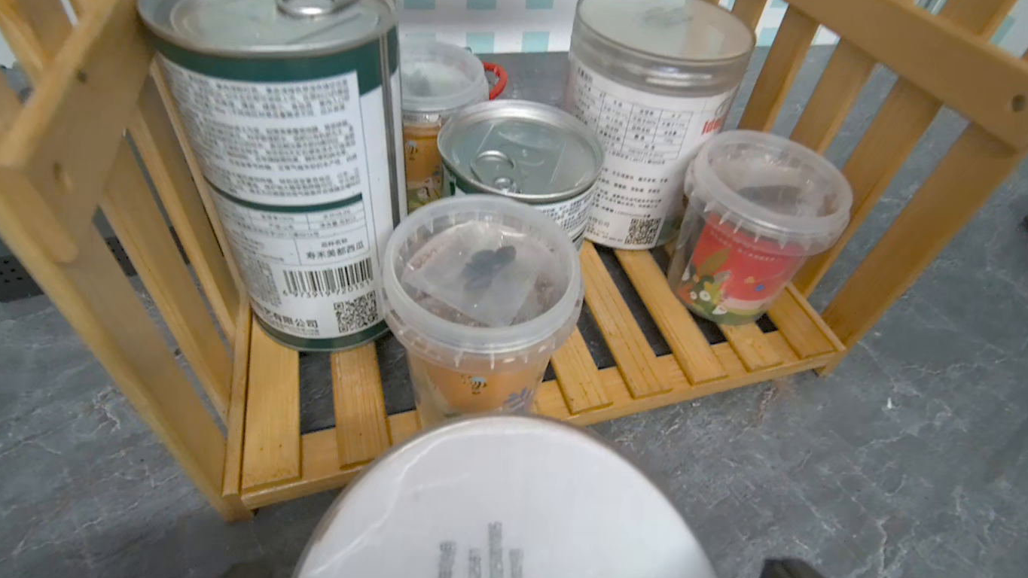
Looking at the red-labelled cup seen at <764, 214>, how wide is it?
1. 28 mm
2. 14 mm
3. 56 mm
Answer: 3
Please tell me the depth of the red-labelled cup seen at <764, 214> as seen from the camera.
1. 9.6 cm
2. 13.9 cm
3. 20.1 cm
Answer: 3
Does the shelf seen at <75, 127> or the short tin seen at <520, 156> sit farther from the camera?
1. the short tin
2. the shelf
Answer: 1
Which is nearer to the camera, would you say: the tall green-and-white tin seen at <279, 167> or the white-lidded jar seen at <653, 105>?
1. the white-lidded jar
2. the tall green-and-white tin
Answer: 2
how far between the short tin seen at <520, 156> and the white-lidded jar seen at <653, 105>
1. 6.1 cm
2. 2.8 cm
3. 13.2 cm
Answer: 1
